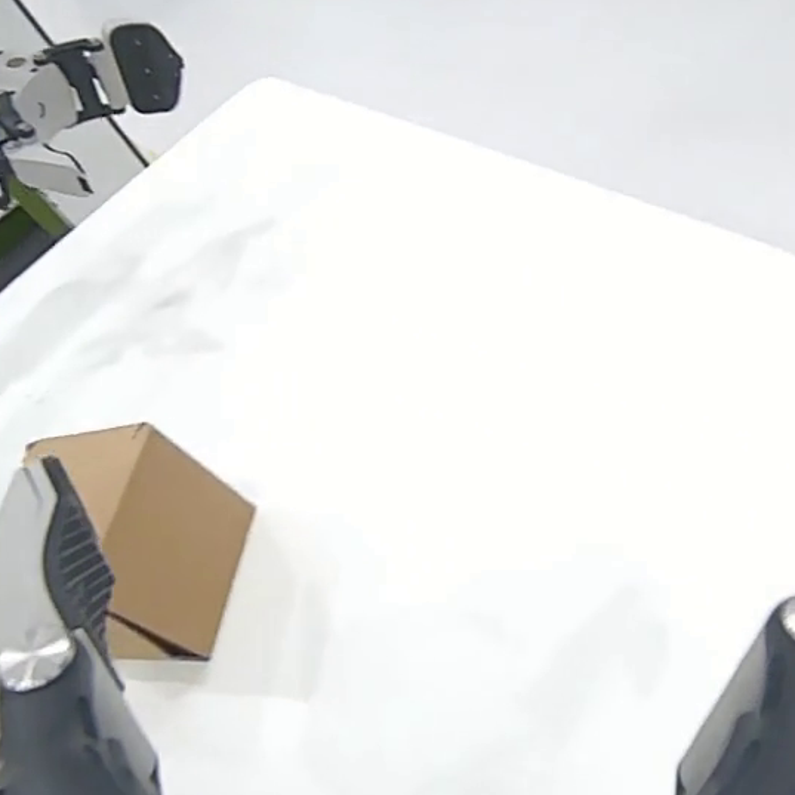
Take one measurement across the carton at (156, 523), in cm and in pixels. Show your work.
Real size ≈ 11.2 cm
Endpoints: (111, 427), (214, 644)
Apparent size = √((214 - 111)² + (644 - 427)²) = 240 px
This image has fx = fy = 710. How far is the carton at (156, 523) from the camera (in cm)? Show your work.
Depth = focal length · real size / apparent size = 710 · 11.2 / 240 = 33.1 cm
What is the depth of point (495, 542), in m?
0.301
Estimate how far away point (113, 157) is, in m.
1.386
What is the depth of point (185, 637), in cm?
31.6
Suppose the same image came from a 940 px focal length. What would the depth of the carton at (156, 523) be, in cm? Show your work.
Depth = focal length · real size / apparent size = 940 · 11.2 / 240 = 43.9 cm
